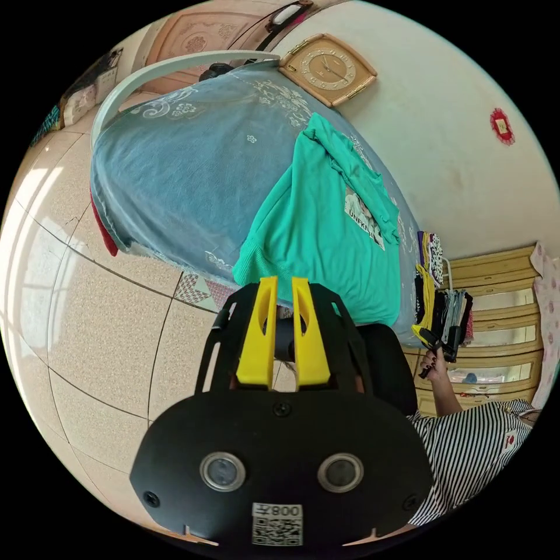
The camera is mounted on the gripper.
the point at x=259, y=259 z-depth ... 24.9 cm.
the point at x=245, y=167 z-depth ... 24.0 cm.
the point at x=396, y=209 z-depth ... 66.4 cm.
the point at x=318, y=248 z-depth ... 31.9 cm.
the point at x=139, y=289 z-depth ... 55.8 cm.
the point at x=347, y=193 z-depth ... 42.7 cm.
